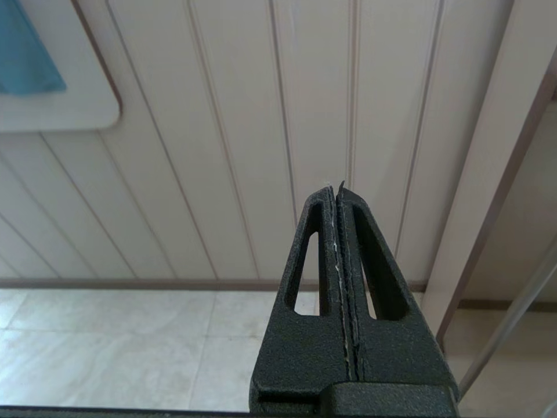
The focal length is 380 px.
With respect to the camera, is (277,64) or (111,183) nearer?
(277,64)

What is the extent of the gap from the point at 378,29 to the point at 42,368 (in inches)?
45.65

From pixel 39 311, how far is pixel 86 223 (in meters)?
0.41

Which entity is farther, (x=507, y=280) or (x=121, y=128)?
(x=507, y=280)

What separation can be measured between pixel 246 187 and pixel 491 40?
523 mm

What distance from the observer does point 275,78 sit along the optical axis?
25.21 inches

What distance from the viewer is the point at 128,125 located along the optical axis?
737 millimetres

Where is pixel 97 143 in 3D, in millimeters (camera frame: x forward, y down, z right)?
(775, -131, -359)

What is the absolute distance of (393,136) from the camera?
699 mm

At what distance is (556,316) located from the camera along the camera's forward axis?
94.9 cm

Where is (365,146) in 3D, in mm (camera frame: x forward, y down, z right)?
(721, -121, 168)

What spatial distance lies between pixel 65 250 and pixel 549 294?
1.29 m

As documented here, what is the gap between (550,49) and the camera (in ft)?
1.28

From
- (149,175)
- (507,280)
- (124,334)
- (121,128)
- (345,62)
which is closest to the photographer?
(345,62)

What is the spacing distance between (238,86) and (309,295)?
0.66 m

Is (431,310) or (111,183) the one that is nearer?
(111,183)

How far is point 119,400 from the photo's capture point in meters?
0.96

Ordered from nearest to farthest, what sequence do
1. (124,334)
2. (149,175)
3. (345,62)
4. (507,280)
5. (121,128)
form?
(345,62)
(121,128)
(149,175)
(507,280)
(124,334)

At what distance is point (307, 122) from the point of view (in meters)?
0.70

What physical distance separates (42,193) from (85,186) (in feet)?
0.39

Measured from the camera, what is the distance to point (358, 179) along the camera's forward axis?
78.3 centimetres

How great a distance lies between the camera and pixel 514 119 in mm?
472

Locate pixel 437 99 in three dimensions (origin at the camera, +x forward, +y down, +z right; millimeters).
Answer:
(635, -188, 274)
